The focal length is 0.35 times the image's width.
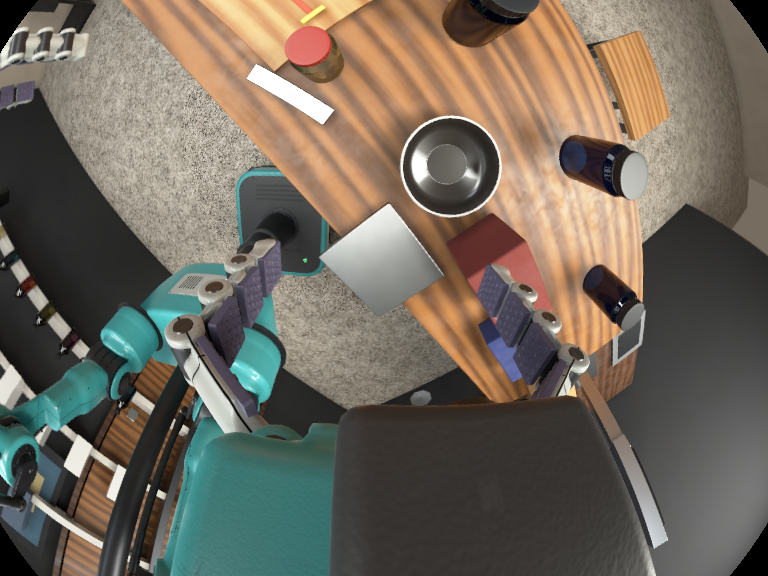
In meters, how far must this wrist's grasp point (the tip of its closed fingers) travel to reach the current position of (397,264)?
0.407

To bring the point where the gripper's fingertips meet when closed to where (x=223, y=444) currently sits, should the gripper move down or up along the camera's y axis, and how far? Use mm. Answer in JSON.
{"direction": "down", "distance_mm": 37}

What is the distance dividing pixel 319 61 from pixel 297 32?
0.187 feet

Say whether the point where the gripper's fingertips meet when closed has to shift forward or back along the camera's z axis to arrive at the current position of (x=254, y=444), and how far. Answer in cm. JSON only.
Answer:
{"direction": "back", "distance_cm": 11.3}

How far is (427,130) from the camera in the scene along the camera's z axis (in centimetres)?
40.4

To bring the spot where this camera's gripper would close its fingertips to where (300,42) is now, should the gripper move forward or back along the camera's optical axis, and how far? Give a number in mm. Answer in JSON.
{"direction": "forward", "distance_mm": 88}

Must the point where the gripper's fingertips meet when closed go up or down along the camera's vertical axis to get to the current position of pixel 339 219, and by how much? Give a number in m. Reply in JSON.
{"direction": "up", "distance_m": 0.122}

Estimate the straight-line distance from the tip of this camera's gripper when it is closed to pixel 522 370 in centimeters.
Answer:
8.9

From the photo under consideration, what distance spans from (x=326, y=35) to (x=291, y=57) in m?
0.054

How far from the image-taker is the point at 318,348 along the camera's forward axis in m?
2.018

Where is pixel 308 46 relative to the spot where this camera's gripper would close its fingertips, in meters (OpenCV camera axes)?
(-0.098, -0.300, 0.092)

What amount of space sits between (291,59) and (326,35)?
56 millimetres

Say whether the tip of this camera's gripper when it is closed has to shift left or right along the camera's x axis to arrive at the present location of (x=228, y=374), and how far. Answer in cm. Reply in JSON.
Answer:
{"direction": "left", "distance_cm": 4.2}

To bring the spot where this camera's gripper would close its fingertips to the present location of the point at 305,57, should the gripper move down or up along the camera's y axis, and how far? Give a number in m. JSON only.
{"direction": "up", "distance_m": 0.286}

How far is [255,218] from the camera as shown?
1.202 meters

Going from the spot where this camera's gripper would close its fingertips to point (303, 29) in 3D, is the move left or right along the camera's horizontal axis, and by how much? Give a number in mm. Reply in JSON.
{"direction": "left", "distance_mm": 105}

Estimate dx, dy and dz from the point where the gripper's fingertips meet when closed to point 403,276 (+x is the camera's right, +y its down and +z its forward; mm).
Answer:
(40, -13, 420)

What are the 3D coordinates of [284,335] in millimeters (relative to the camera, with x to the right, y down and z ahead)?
(-752, 359, 1938)

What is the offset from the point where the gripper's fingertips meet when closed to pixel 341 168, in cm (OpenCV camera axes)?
(-7.8, -20.7, 30.9)

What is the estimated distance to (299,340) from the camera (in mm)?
1968
